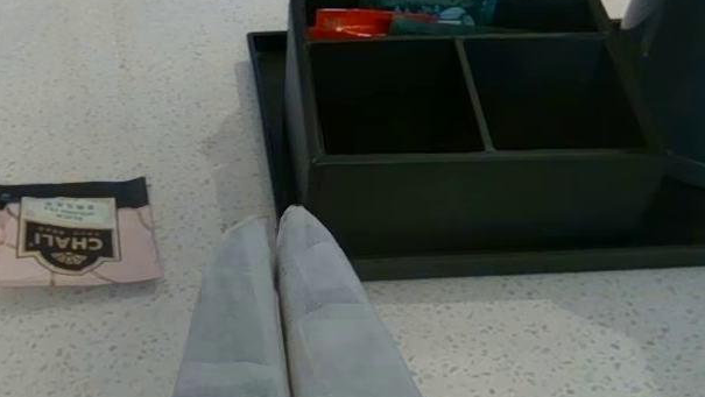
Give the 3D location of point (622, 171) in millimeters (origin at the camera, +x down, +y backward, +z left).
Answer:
(-11, -378, -120)

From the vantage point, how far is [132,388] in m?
0.313

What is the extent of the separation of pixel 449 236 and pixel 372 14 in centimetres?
12.6

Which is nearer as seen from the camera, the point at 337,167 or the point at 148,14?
the point at 337,167

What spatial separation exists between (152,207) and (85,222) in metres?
0.040

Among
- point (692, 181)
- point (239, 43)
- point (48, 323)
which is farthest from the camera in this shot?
point (239, 43)

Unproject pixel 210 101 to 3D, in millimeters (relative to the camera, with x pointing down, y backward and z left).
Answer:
(-64, -504, 96)

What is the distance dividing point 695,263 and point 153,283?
269 mm

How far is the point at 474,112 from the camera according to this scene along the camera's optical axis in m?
0.379

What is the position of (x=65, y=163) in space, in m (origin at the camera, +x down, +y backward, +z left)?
(-0.022, -0.436, 0.171)

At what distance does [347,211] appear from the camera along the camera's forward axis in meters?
0.365

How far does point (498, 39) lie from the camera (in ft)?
1.365

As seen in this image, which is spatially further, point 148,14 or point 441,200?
point 148,14

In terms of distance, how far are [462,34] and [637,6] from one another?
110mm

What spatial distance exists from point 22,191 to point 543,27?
29.7 cm

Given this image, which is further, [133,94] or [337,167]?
[133,94]

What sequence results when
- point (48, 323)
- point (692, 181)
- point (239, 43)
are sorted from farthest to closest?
point (239, 43), point (692, 181), point (48, 323)

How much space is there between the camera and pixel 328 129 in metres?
0.421

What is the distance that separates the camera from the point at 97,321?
0.339 metres

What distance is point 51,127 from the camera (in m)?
0.466

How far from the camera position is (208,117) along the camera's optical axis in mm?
491

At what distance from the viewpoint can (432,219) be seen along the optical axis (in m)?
0.377

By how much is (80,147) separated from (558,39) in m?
0.273
